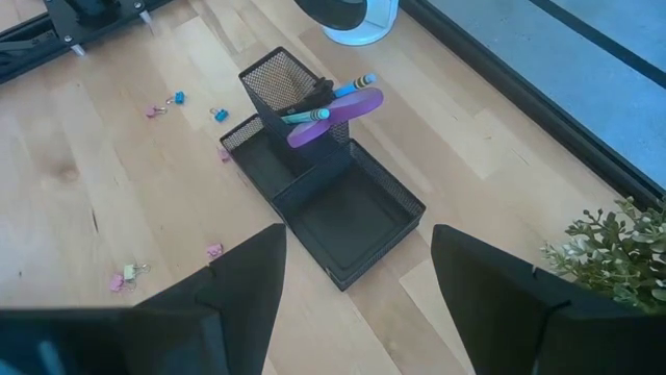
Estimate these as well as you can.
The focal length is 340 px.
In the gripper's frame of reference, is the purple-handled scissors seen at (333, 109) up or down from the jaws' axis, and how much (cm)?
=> up by 2.1 cm
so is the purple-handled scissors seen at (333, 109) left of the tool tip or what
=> yes
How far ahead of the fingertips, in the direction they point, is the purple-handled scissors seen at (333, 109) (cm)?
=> approx. 16.4 cm
